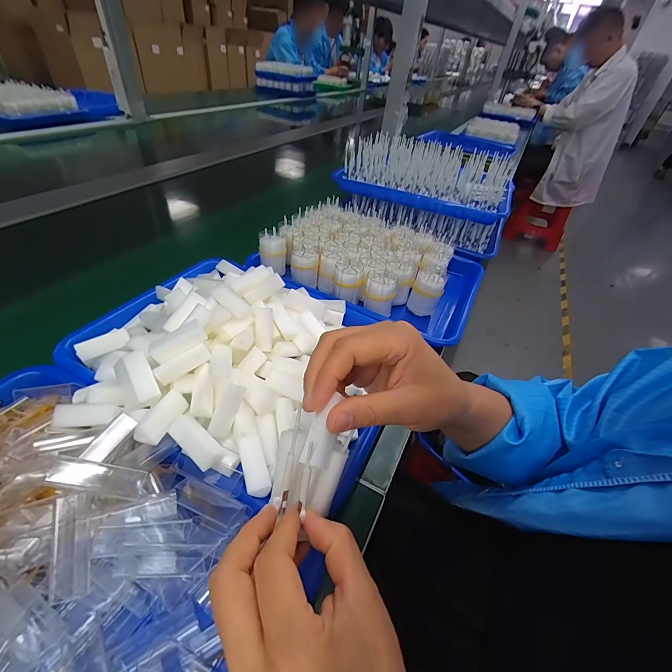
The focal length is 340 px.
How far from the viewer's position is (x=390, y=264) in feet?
1.55

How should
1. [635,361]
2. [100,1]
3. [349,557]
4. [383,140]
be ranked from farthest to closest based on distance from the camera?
[100,1]
[383,140]
[635,361]
[349,557]

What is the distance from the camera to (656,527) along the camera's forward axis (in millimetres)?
180

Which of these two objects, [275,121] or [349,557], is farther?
[275,121]

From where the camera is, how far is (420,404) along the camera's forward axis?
0.21m

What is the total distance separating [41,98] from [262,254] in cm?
116.5

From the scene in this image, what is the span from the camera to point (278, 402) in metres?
0.30

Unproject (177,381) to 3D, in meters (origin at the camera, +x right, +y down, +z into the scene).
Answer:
(-0.136, 0.039, 0.287)

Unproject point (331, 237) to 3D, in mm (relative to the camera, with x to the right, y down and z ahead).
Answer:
(-7, -151, 515)

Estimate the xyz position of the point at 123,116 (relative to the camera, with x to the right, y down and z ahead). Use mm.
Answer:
(-751, -778, 1190)

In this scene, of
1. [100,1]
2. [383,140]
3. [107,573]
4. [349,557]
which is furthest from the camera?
[100,1]

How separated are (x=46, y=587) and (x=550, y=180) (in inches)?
108.03

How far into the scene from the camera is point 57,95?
1080 millimetres

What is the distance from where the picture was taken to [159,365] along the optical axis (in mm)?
284

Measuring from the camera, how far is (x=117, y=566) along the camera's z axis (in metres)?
0.21

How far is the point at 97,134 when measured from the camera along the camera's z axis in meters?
1.16

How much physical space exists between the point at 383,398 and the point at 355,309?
0.812ft

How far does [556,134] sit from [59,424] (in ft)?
9.59

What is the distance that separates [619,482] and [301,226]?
0.48 metres

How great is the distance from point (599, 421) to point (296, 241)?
41.1 cm

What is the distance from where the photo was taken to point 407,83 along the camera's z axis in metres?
0.78

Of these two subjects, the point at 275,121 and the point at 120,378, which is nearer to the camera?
the point at 120,378

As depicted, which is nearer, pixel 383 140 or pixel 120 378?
pixel 120 378
